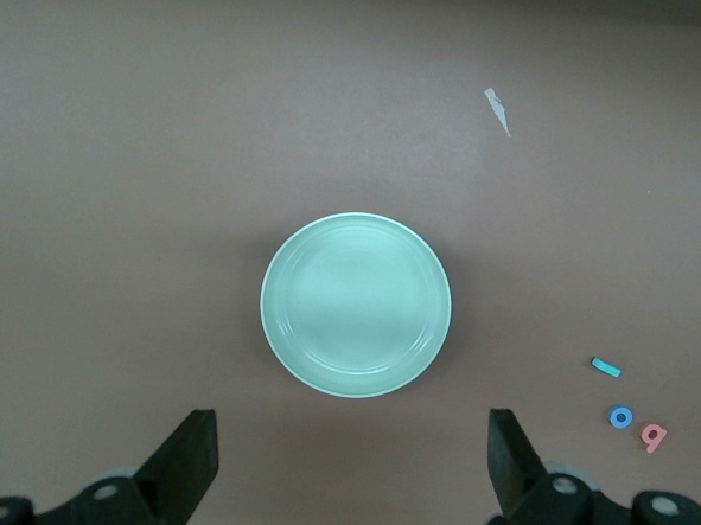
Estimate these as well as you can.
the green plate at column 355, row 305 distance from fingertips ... 33.6 centimetres
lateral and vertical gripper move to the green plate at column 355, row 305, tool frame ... left by 2.1 centimetres; down by 3.2 centimetres
